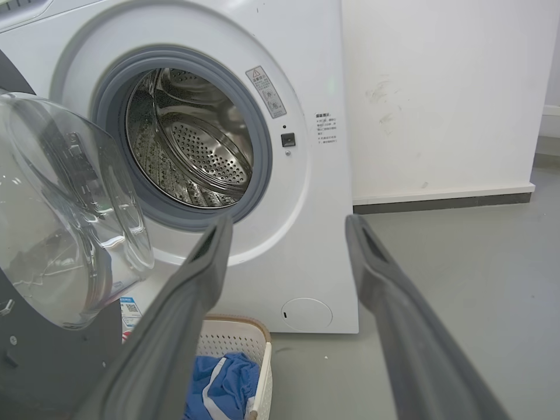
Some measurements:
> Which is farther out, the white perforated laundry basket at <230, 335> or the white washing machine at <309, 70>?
The white perforated laundry basket, I'd say.
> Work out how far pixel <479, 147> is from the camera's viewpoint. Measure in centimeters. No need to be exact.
The camera is 97 centimeters from pixel <479, 147>.
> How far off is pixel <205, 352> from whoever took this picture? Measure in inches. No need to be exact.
About 25 inches.
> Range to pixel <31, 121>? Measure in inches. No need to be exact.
About 10 inches.
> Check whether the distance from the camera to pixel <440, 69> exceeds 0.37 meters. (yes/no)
Yes
